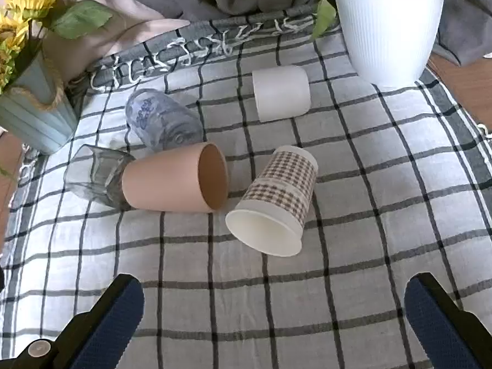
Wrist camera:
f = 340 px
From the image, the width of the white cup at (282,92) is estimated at 7 cm.
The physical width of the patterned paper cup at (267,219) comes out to 6 cm.
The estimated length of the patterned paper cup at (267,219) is 11 cm.
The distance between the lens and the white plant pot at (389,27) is 34 cm.
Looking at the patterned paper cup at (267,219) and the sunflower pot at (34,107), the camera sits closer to the patterned paper cup.
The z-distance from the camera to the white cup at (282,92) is 39 cm.
